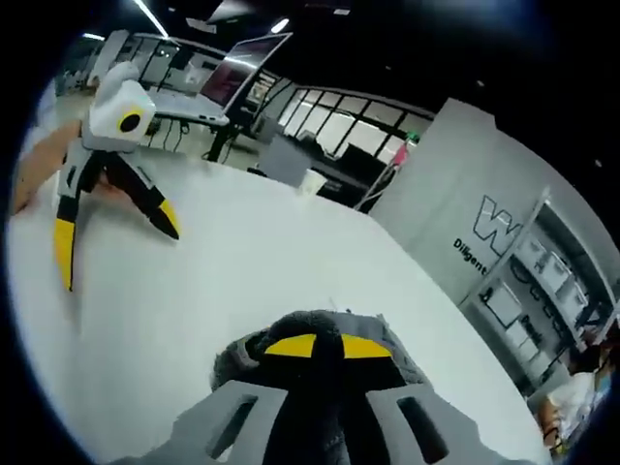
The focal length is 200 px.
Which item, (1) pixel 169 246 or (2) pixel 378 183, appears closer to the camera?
(1) pixel 169 246

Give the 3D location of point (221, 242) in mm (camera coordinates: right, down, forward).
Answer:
(-143, 2, 270)

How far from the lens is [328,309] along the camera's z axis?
0.28 m

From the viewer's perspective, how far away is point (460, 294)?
1901 millimetres

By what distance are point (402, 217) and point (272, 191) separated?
7.248ft

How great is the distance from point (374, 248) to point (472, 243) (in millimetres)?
2015

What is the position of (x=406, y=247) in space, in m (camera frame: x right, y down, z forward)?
(1.056, 0.081, 2.386)

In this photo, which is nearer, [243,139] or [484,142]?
[484,142]

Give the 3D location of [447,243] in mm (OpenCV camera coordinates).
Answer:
(1483, 32, 2089)

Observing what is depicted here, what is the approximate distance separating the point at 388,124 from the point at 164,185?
405.3 cm

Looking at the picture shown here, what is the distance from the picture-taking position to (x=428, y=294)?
57.4cm

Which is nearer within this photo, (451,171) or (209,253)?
(209,253)

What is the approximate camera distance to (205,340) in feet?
0.49

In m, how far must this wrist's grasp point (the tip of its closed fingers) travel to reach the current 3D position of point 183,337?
0.14

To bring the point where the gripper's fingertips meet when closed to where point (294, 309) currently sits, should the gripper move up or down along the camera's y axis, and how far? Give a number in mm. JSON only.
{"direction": "down", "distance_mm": 32}

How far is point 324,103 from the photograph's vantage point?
4643 millimetres

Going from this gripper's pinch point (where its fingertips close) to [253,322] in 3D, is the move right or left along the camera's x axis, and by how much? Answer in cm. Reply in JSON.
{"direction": "left", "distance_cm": 8.4}

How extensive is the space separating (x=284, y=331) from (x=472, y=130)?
2932mm

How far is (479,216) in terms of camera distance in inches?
72.58

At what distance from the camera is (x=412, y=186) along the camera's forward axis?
2344mm

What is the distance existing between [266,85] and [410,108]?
13.903 ft

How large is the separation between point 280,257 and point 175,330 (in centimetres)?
20.6

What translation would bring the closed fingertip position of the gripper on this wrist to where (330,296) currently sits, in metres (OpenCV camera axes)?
(0.004, 0.032, 0.185)

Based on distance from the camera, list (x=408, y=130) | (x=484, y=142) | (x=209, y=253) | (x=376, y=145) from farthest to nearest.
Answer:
(x=376, y=145) → (x=408, y=130) → (x=484, y=142) → (x=209, y=253)

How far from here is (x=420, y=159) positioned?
2261 mm

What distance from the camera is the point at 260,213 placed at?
1.321 feet

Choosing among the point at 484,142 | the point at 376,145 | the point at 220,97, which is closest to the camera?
the point at 220,97
